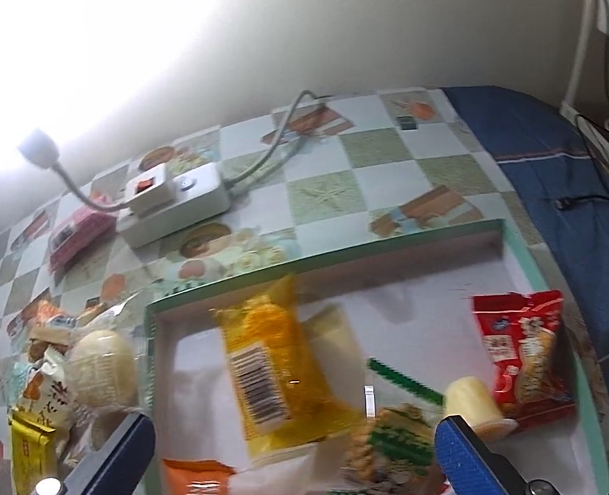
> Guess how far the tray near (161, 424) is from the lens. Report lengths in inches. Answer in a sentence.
The tray near (161, 424) has a depth from the camera of 7.9 inches.
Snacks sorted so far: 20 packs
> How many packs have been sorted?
20 packs have been sorted so far.
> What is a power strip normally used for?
It supplies electricity to devices plugged into it.
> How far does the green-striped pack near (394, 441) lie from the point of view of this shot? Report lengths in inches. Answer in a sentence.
The camera is separated from the green-striped pack near (394, 441) by 6.0 inches.
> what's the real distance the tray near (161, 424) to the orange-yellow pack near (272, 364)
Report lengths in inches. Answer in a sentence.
The estimated distance from the orange-yellow pack near (272, 364) to the tray near (161, 424) is 4.1 inches.
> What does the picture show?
Packaged snacks lie in and beside a shallow green-edged box on a checkered cloth, with a power strip and a glowing lamp behind.
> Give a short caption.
Wrapped snacks on a checkered tablecloth
